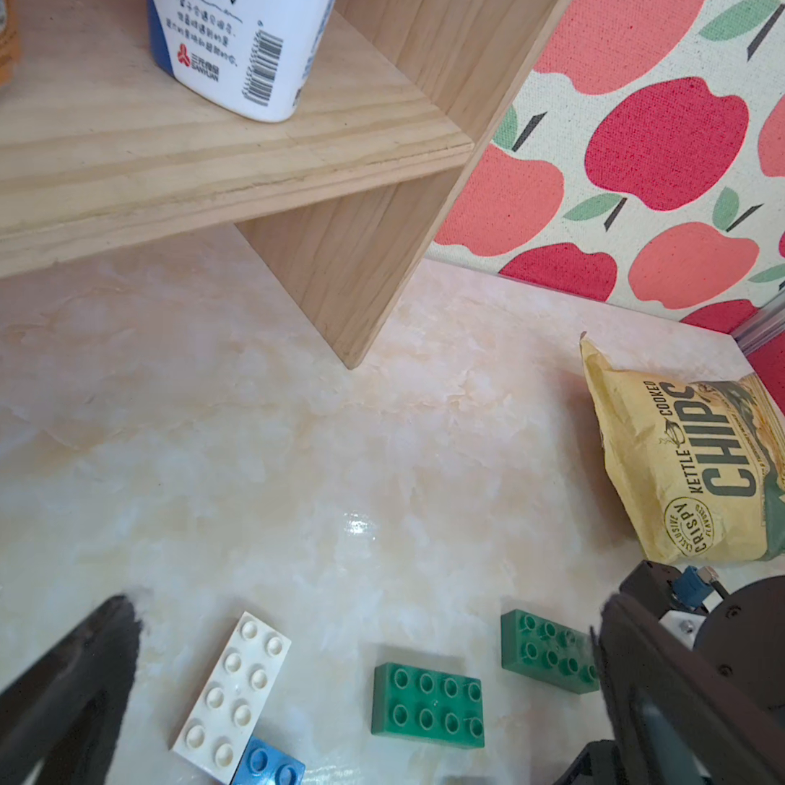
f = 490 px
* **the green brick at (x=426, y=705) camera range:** 0.280 m
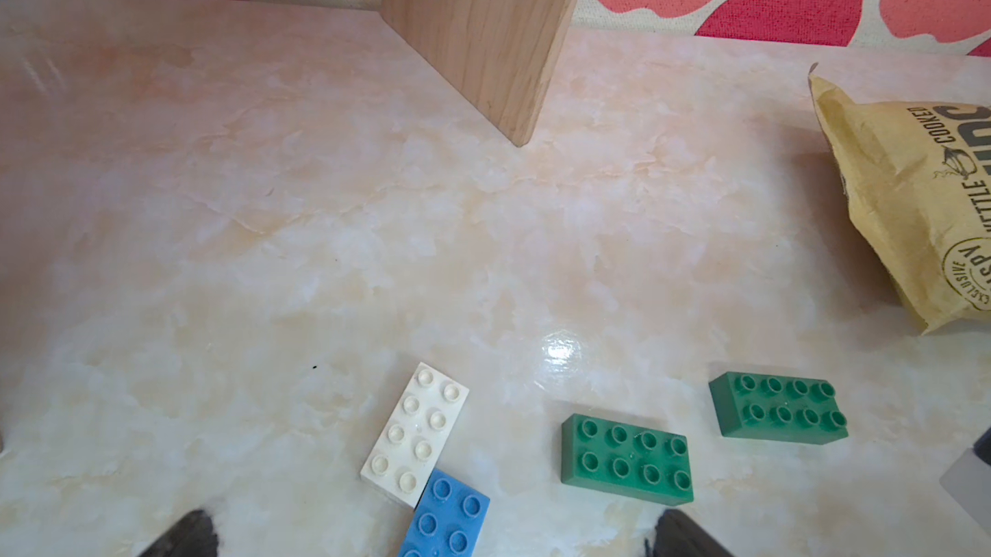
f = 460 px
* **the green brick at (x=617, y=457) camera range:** 0.244 m
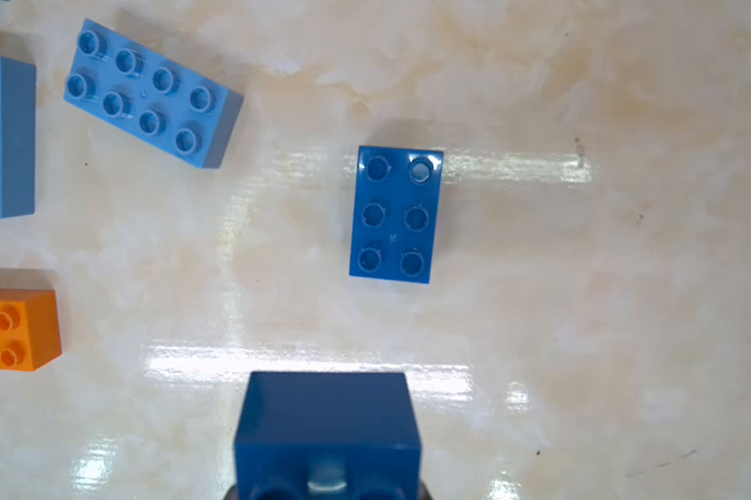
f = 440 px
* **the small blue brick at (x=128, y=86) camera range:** 0.177 m
